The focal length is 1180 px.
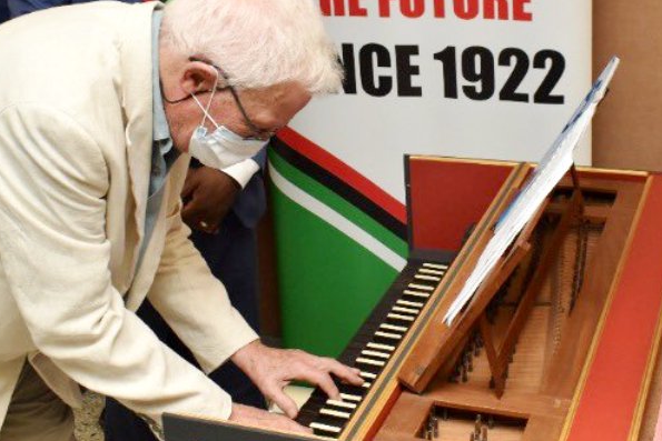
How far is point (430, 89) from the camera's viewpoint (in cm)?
282

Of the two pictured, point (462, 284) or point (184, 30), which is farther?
point (462, 284)

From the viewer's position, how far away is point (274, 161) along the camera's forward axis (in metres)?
3.06

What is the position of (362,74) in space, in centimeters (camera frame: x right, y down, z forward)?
(8, -36, 288)

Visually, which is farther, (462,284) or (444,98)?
(444,98)

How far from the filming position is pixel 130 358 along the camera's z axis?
153cm

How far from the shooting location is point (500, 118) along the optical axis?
2774mm

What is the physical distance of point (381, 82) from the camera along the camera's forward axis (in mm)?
2865

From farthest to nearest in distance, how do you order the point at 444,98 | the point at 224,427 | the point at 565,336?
the point at 444,98 → the point at 565,336 → the point at 224,427

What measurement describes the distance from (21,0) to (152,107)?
3.20ft

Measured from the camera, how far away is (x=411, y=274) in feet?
6.91

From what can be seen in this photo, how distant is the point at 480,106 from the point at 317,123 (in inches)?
16.8

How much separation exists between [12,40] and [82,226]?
26cm

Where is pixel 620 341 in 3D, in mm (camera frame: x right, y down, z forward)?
(407, 170, 1643)

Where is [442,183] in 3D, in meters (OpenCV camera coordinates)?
(0.21, -0.07, 2.20)

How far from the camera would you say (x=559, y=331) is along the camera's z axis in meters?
1.74

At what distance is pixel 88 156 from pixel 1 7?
1.61m

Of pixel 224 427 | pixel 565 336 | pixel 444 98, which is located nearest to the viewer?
pixel 224 427

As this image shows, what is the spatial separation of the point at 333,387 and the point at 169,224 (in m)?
0.43

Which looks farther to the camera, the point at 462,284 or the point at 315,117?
the point at 315,117

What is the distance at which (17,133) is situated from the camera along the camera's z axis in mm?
1442

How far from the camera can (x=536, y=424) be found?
4.85 ft

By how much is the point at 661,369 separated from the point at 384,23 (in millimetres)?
1421
